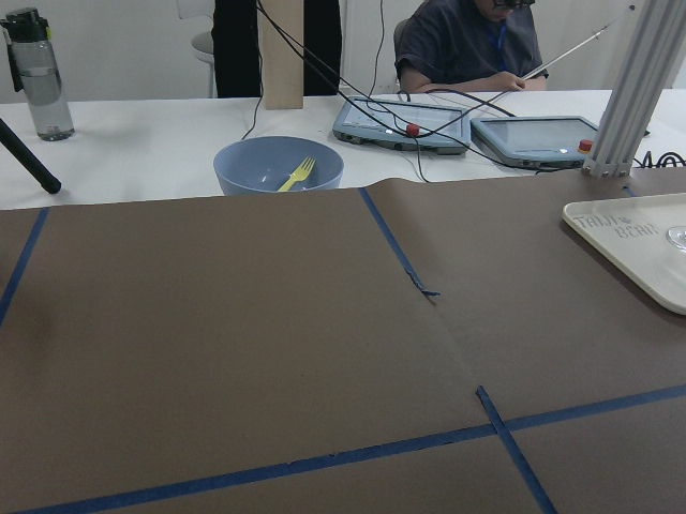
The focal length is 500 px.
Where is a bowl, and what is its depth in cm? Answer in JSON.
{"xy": [253, 166], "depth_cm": 81.0}
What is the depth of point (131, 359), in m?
0.423
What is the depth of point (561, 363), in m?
0.450
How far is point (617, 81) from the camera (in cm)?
69.7
